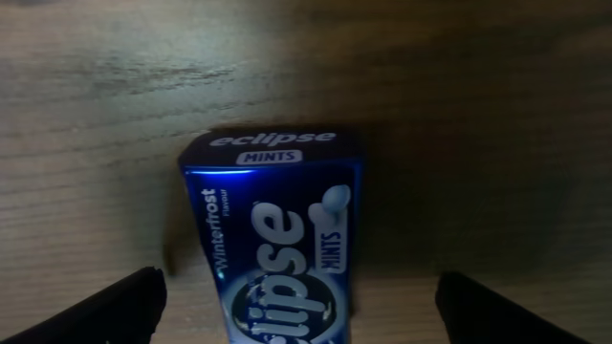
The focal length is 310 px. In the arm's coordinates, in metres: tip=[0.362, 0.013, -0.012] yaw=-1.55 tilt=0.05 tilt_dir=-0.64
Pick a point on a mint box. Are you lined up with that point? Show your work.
Mint box: pixel (272, 239)
Spot straight below the gripper: (305, 271)
Gap right in the picture ≈ -0.008 m
Gap up in the picture ≈ 0.027 m
Picture right, in the arm's axes = (cos(yaw), sin(yaw)) = (cos(-1.55), sin(-1.55)) = (0.021, -1.000)
Picture up, in the arm's axes = (-sin(yaw), cos(yaw)) = (1.000, 0.021)
Move = gap right × picture right + gap up × picture up = -0.008 × (0.021, -1.000) + 0.027 × (1.000, 0.021) = (0.027, 0.009) m
Goal = tip + move = (0.362, 0.013) + (0.027, 0.009) = (0.389, 0.022) m
Length of the move = √(0.027² + 0.009²) = 0.028 m
Lined up (within 0.02 m)? 0.028 ≥ 0.02, so no
